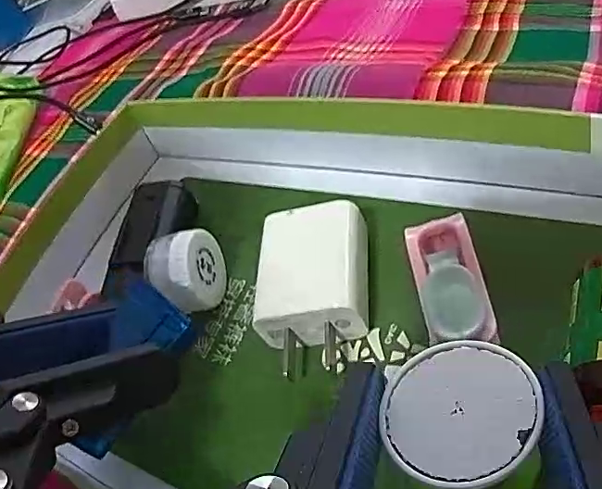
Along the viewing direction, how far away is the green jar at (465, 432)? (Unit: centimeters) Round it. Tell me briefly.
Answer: 10 centimeters from the camera.
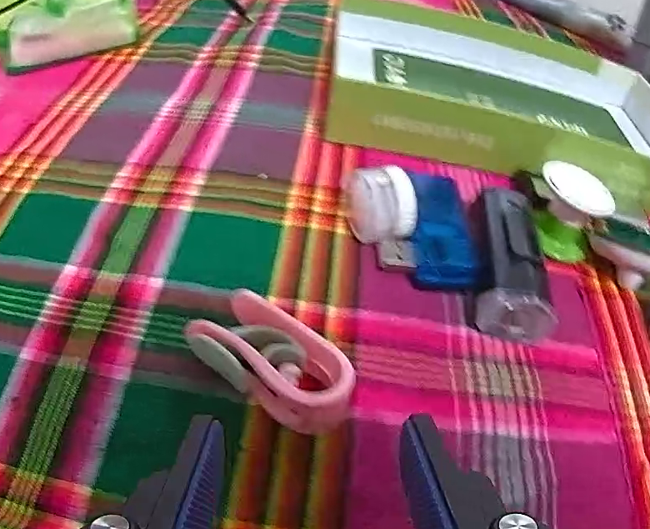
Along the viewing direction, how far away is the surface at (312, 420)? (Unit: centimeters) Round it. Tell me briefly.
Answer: 13 centimeters from the camera.
